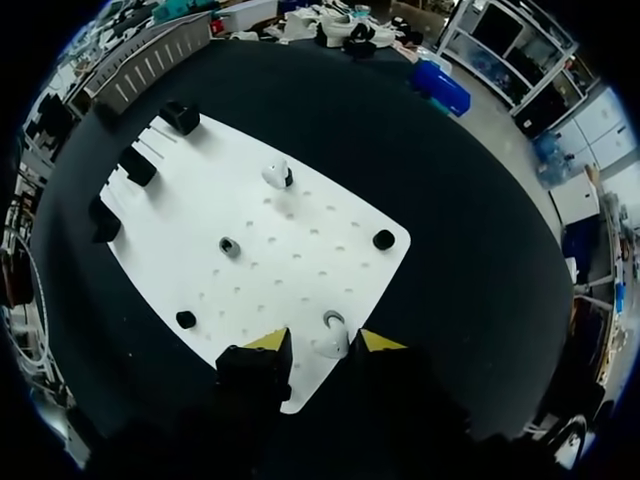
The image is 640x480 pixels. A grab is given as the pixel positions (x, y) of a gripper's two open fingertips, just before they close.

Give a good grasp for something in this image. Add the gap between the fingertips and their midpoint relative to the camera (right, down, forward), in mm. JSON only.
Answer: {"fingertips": [[255, 180], [305, 187]], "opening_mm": 35, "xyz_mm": [-30, -45, 133]}

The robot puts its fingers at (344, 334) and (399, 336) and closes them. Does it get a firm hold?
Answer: No

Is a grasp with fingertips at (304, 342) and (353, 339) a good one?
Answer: Yes

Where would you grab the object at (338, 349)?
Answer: [[299, 329], [359, 333]]

